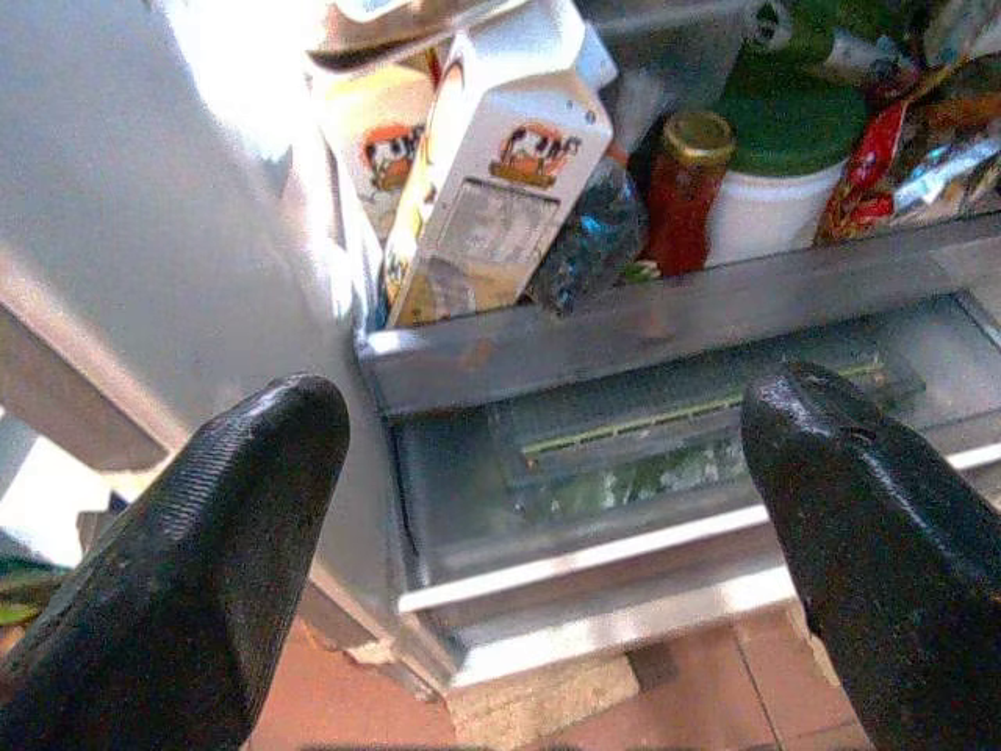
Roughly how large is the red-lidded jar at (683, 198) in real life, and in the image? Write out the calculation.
True size ≈ 9.5 cm
Opposite edges: (664, 274), (705, 111)
Size in the image = √((705 - 664)² + (274 - 111)²) = 168 px
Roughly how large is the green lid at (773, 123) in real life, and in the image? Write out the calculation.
True size ≈ 7.8 cm
Opposite edges: (716, 105), (850, 147)
Size in the image = √((850 - 716)² + (147 - 105)²) = 140 px
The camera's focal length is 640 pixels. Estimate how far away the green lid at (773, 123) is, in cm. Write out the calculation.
Depth = focal length × true size / size in the image = 640 × 7.8 / 140 = 35.7 cm
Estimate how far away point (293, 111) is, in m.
0.32
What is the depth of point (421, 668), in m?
0.50
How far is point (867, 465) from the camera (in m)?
0.07
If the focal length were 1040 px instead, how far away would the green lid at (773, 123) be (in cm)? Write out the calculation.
Depth = focal length × true size / size in the image = 1040 × 7.8 / 140 = 57.9 cm
